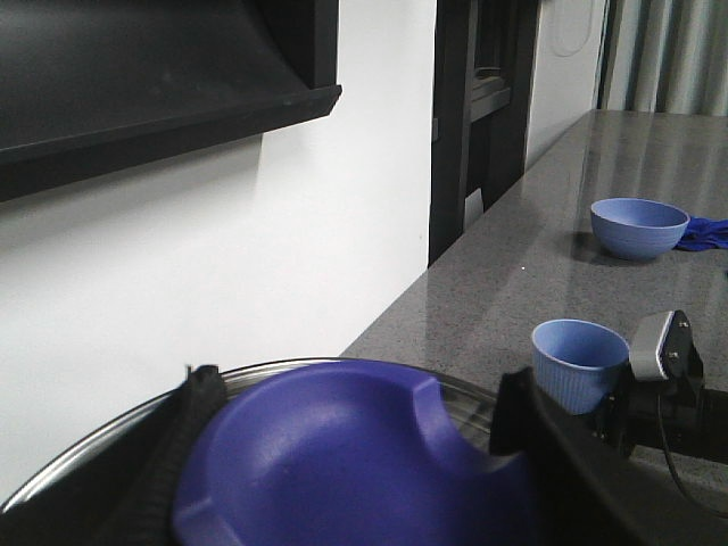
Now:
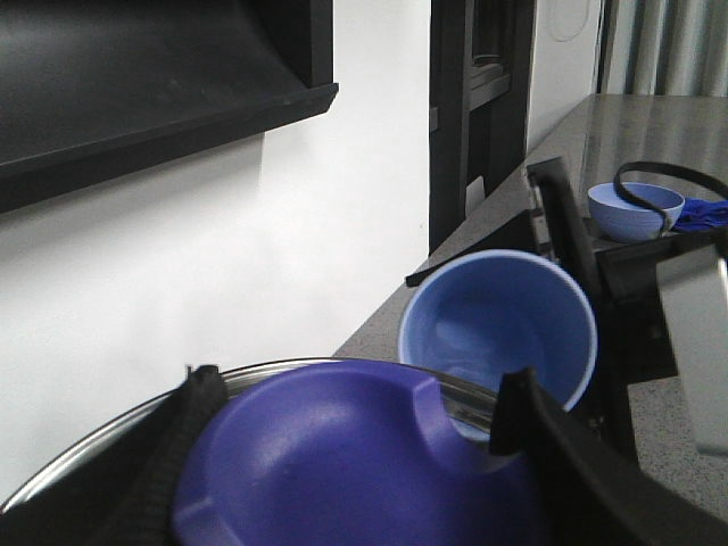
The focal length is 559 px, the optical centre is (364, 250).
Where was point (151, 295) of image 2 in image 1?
[139, 299]
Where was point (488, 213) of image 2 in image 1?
[488, 225]
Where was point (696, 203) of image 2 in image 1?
[699, 221]
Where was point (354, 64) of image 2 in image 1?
[357, 68]
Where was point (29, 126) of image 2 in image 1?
[11, 115]
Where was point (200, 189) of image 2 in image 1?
[195, 190]
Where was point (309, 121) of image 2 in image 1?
[310, 123]
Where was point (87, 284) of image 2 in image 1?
[70, 287]
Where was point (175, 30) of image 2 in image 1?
[174, 22]
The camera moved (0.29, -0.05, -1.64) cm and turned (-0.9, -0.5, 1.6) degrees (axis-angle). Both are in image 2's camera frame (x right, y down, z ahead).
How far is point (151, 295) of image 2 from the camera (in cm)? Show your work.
Same point in image 1: (139, 299)
Lens distortion: small
Without the rotation = (139, 299) rotated by (0.9, 0.5, -1.6) degrees = (146, 296)
Disparity in x = 146 − 151 = -5 px, too small to triangulate
Depth by eye ≈ 39.5 cm
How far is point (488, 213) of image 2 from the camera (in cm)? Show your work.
Same point in image 1: (488, 225)
Lens distortion: small
Without the rotation = (488, 225) rotated by (0.9, 0.5, -1.6) degrees = (492, 213)
Disparity in x = 492 − 488 = 4 px, too small to triangulate
Depth by eye ≈ 105.3 cm
